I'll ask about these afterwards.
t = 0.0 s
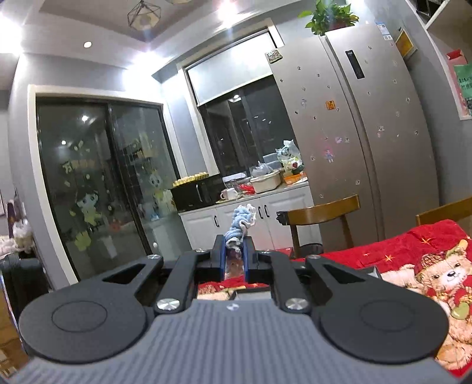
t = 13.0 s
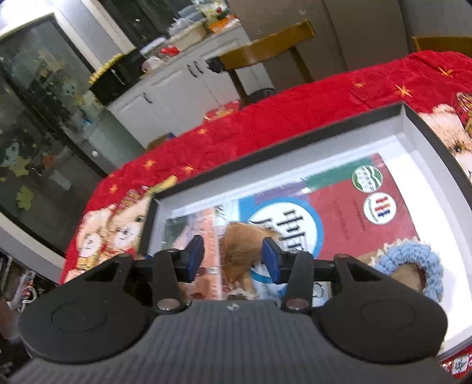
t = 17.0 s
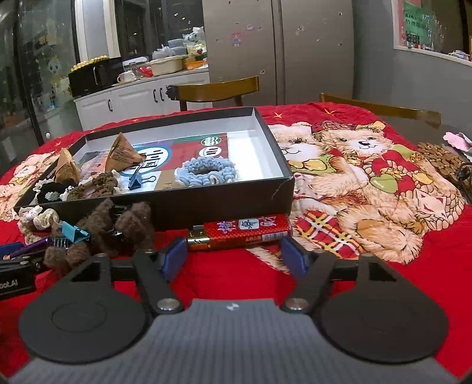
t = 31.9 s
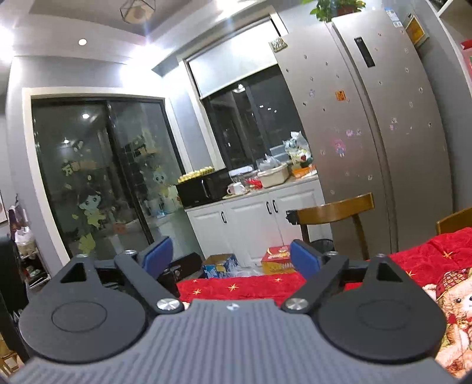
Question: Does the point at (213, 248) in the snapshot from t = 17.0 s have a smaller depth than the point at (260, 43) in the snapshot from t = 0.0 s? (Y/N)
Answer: Y

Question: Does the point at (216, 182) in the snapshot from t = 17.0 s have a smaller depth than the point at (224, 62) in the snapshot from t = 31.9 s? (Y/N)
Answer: Y

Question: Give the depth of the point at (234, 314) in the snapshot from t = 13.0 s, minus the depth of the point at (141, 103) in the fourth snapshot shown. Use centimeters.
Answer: -206.0 cm

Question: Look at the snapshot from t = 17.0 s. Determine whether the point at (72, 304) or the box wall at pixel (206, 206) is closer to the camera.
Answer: the point at (72, 304)

